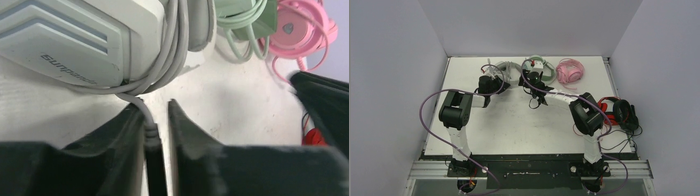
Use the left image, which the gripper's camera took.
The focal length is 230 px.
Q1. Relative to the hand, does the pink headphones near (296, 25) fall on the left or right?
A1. Right!

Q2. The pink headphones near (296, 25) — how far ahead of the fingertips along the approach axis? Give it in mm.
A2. 212mm or so.

